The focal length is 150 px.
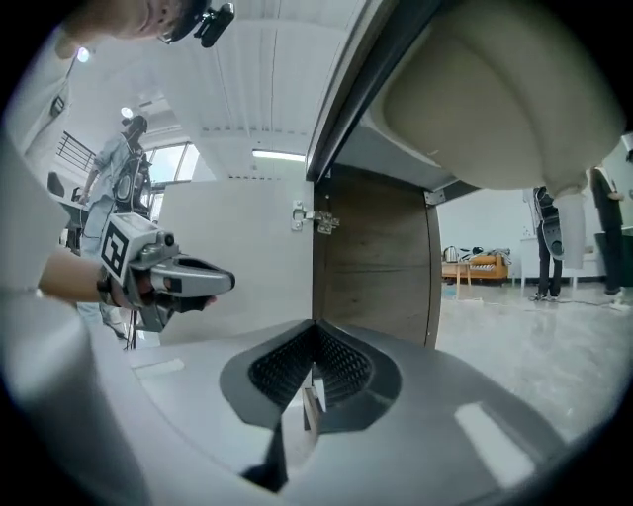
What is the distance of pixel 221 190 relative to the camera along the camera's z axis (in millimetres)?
266

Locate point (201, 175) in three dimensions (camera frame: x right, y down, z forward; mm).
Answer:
(-3567, -2195, 3666)

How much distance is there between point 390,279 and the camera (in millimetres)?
363

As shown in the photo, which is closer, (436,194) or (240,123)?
(436,194)

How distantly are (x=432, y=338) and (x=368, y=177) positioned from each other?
0.57m

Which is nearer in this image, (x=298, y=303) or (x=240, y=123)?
(x=298, y=303)

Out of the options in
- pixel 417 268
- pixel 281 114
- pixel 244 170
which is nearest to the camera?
pixel 417 268

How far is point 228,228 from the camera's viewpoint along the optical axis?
0.27 meters

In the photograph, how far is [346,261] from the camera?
333 mm

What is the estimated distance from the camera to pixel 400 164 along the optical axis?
1.086ft

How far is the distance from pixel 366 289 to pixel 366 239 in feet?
0.39

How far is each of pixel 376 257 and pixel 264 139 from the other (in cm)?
309.3

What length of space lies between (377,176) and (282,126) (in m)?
2.90

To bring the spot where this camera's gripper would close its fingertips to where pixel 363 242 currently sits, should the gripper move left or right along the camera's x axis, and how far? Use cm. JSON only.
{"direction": "right", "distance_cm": 11.8}

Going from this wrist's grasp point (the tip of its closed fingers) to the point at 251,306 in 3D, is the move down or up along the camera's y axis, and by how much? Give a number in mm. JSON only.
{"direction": "down", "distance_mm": 62}

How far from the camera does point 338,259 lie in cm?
32.7

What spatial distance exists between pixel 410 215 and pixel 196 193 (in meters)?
0.56

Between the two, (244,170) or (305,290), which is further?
(244,170)

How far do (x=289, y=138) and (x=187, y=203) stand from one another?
3.00 m

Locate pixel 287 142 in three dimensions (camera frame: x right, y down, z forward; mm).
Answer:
(-571, -1981, 2490)

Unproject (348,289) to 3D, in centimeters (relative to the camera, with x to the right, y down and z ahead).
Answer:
(7.1, 9.6, 32.9)

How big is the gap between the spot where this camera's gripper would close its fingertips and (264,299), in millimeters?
195

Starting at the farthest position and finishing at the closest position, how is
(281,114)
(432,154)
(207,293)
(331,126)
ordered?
(281,114) → (432,154) → (331,126) → (207,293)

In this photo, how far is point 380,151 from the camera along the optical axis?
29.4 cm

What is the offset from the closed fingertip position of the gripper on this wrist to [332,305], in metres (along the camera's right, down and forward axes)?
(0.041, 0.077, 0.208)

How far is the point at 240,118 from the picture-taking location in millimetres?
1971

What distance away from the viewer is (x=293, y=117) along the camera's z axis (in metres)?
2.09
